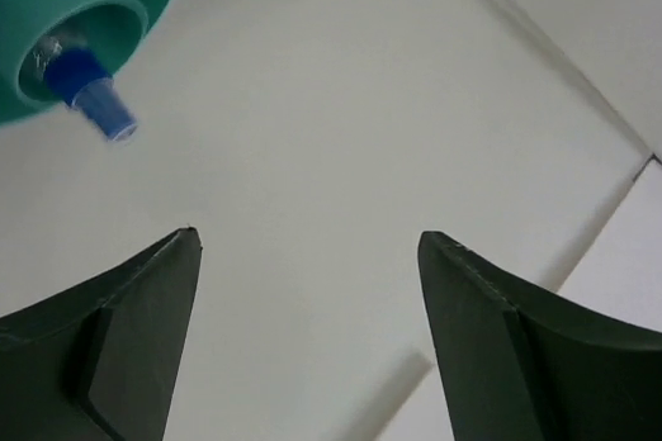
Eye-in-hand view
[request] If a marble started at the blue-capped pen located at 89,95 and rolled straight toward the left edge of the photo, would it cross the photo's centre line?
[reply] no
[request] Someone sees this photo directly on a screen. Which half, left or right, should they look at to find the blue-capped pen located at 89,95?
[reply] left
